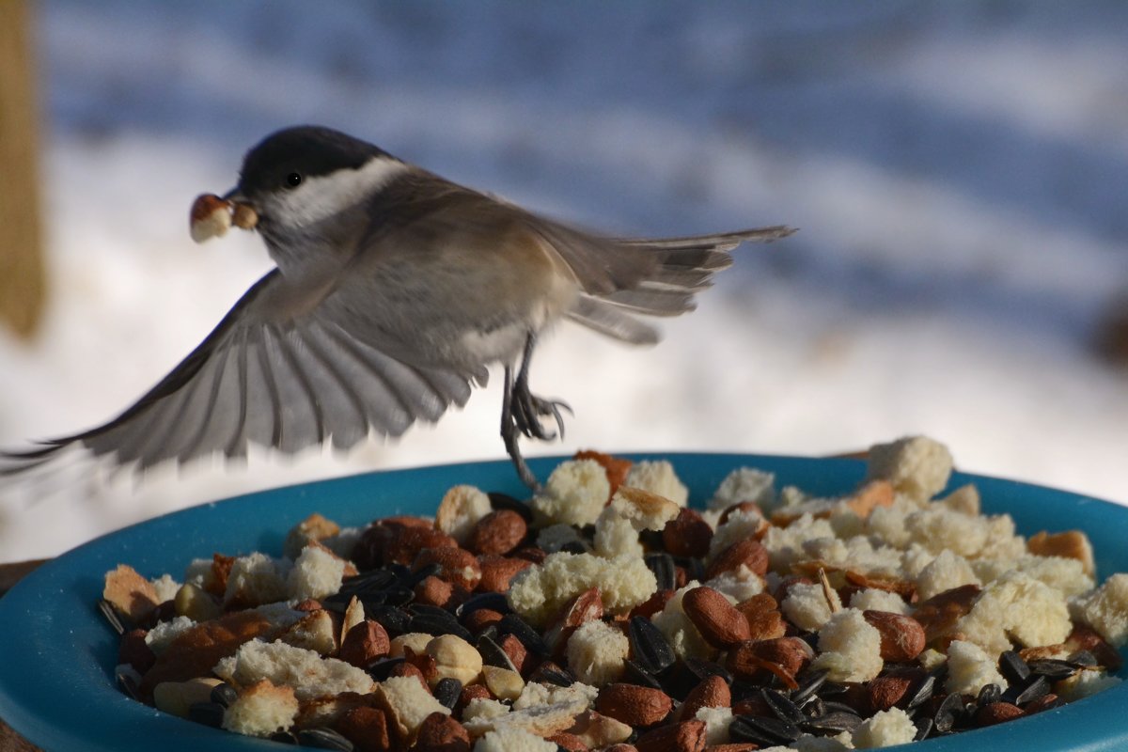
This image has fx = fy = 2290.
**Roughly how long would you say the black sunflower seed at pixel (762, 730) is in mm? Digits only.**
11

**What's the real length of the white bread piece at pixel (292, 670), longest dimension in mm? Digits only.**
25

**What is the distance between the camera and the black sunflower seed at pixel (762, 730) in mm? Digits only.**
358

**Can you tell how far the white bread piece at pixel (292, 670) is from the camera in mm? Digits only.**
368

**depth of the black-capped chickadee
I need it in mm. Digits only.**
381

